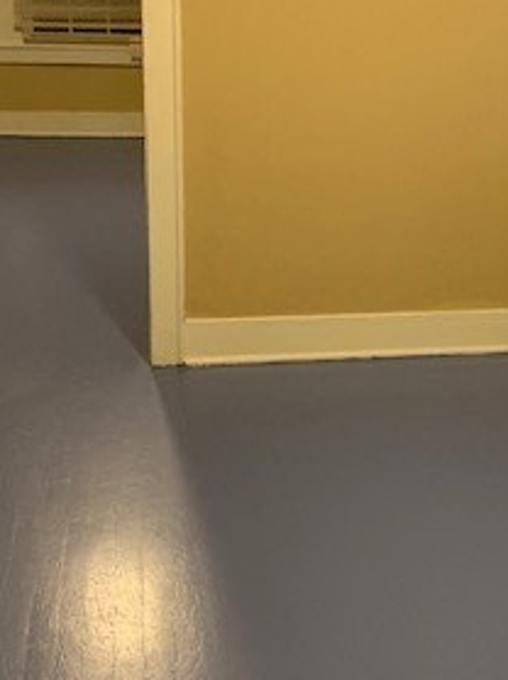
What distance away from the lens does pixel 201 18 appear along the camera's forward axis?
3235 millimetres

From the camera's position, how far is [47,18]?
6.81m

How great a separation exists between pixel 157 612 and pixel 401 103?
178 centimetres

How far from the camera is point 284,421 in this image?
316cm

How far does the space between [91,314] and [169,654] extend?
1996 mm

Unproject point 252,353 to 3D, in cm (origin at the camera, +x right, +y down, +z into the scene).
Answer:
(0, 4, 357)

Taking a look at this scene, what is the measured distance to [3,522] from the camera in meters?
2.65

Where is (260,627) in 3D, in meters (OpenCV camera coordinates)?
(0.01, 0.57, 2.25)

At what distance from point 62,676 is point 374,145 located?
6.30 feet

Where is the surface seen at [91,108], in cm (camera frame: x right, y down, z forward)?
(-97, -139, 691)

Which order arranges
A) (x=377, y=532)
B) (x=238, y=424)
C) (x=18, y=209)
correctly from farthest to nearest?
(x=18, y=209)
(x=238, y=424)
(x=377, y=532)

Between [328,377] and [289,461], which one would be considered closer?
[289,461]

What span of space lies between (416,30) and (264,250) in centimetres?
80

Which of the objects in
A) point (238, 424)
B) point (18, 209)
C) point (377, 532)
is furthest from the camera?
point (18, 209)

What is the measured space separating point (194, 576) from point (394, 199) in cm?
151

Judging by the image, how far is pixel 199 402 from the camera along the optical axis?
329cm

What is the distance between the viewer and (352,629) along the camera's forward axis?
2240 mm

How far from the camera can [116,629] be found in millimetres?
2242

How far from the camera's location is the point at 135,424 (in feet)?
10.3

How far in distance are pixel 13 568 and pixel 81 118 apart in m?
4.84

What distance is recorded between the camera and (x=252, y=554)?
2513 mm

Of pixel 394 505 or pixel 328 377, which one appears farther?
pixel 328 377
